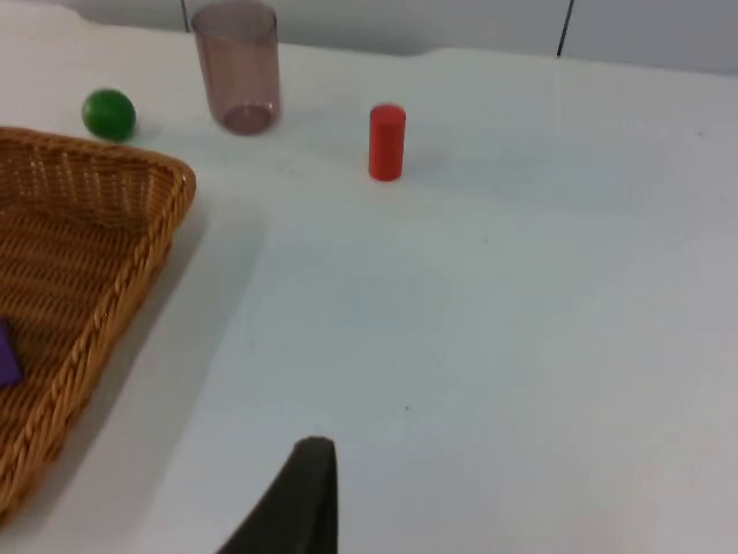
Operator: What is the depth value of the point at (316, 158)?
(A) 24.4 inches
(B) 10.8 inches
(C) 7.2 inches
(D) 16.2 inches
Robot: A
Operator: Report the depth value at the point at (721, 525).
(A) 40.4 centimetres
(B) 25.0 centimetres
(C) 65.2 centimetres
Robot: A
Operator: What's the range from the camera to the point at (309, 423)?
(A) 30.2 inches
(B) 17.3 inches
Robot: B
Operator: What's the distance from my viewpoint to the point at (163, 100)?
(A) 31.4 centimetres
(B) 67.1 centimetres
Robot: B
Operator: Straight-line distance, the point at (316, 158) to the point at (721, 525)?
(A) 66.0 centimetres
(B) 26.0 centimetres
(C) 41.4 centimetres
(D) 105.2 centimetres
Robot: C
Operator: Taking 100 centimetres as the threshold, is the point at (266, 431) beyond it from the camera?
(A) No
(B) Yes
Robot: A
